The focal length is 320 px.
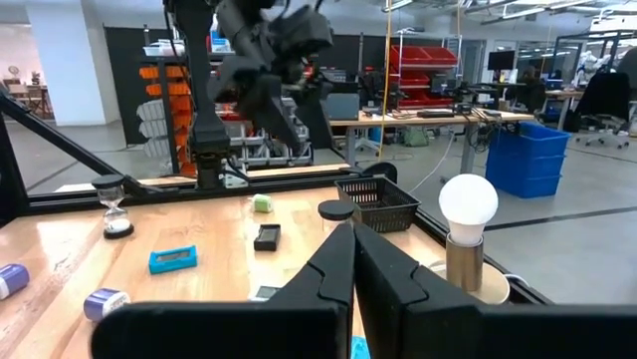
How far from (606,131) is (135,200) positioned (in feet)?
19.868

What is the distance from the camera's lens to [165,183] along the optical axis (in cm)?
74.4

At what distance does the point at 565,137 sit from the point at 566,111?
2.742 m

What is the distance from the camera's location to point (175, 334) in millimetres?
36

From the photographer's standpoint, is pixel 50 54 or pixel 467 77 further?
pixel 467 77

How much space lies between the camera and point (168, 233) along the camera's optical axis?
0.557m

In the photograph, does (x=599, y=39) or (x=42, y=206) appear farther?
(x=599, y=39)

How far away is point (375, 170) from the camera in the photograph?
80.4 cm

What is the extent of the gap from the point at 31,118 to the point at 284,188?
0.489 metres

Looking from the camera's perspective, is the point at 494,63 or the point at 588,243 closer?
the point at 588,243

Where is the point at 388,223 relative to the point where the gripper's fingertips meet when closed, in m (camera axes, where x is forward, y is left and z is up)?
(0.438, -0.106, -0.055)

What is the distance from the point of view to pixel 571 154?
436.4 centimetres

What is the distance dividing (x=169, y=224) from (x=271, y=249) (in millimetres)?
219

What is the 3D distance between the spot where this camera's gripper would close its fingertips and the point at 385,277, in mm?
41

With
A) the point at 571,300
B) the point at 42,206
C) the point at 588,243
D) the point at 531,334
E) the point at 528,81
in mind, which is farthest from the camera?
the point at 528,81

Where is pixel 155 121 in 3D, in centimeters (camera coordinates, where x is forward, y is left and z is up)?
(249.3, 127.4, 46.0)

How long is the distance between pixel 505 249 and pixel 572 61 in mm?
4486

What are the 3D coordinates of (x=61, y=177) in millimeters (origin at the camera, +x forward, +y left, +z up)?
(3117, 2525, 35)

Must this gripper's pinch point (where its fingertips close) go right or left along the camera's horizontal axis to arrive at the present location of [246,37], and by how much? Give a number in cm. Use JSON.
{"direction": "left", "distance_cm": 9.8}

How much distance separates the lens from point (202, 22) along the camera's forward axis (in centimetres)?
61.3

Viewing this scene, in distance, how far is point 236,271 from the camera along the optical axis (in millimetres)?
451

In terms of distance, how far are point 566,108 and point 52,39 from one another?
23.992 ft

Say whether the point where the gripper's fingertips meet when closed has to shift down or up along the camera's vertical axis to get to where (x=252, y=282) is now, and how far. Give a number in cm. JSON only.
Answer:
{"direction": "down", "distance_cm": 11.7}

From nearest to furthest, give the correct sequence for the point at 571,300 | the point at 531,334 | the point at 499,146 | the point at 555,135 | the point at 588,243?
the point at 531,334 → the point at 571,300 → the point at 588,243 → the point at 555,135 → the point at 499,146

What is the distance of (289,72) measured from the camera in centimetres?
38.2

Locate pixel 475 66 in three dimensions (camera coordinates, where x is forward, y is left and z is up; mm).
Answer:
(5045, -2443, 1794)

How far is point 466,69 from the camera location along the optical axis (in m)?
5.048
